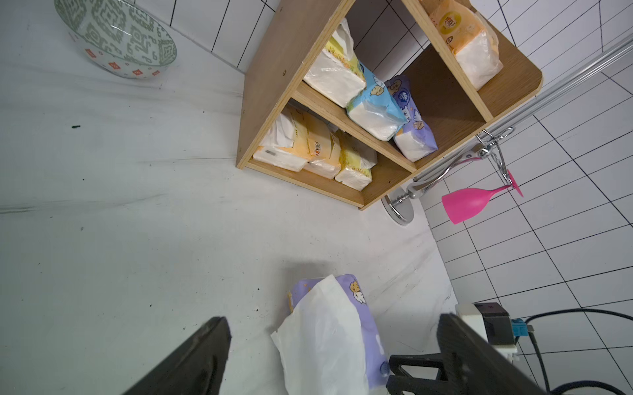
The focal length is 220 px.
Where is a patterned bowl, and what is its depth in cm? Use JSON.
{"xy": [117, 35], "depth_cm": 32.5}
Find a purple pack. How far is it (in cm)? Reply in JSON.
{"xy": [399, 84], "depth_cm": 42.0}
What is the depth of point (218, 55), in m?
0.50
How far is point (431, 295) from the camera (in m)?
0.60
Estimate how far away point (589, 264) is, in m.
0.56
